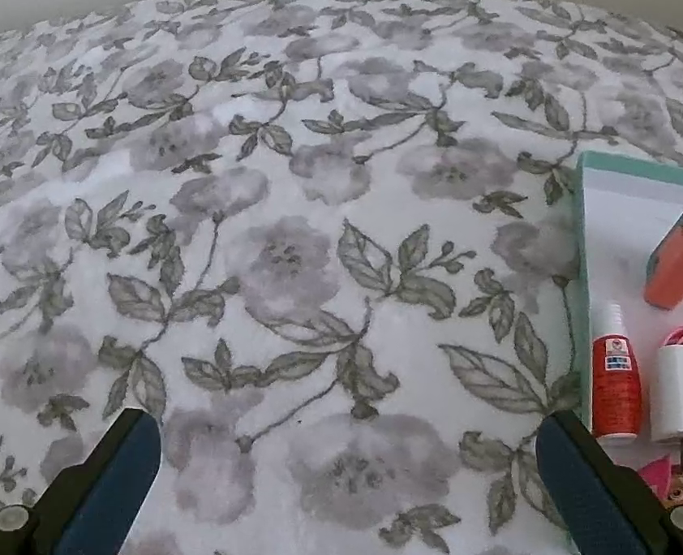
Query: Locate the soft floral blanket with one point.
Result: x=218, y=225
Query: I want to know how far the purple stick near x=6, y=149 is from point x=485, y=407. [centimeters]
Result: Not in frame
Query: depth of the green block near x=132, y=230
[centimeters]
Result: Not visible
